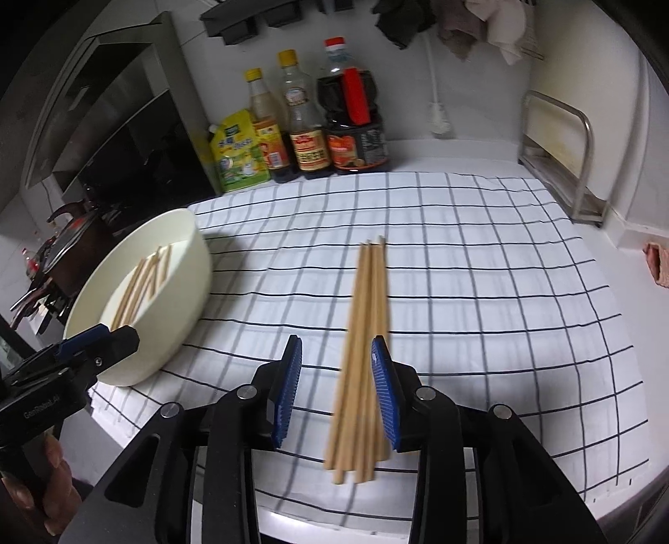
How far from the camera would you say the spot at pixel [305, 382] is (meters)?
0.207
what depth is the spot at pixel [508, 108] at
Measure in meters.
0.324
Which is the more faraway one, the spot at pixel [413, 80] or the spot at pixel [546, 198]?
spot at pixel [413, 80]
From the camera, how far is the spot at pixel [330, 160] (meters)?
0.441
